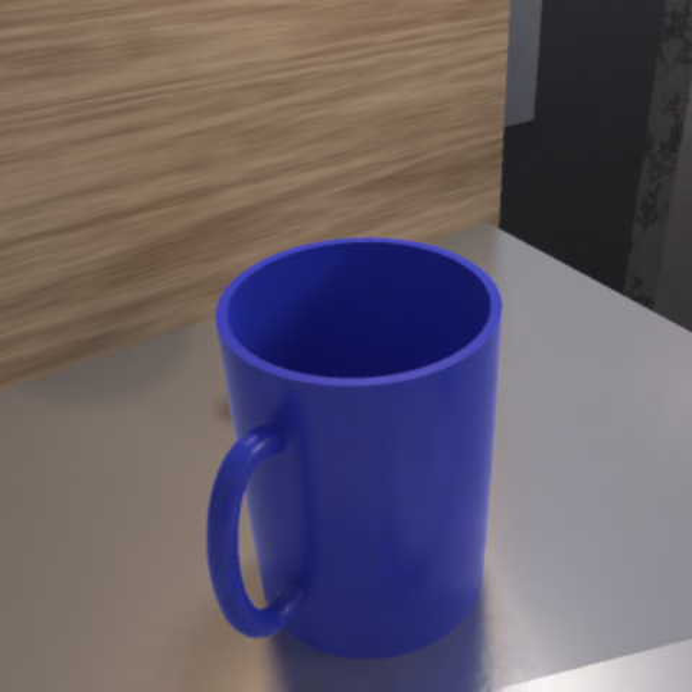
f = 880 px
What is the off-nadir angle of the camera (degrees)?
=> 56
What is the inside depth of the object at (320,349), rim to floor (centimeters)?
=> 13.0
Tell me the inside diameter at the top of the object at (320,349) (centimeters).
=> 9.2
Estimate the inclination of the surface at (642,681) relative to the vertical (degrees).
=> 90
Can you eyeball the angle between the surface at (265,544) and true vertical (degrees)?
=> 2
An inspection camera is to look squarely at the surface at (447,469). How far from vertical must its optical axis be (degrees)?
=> 89
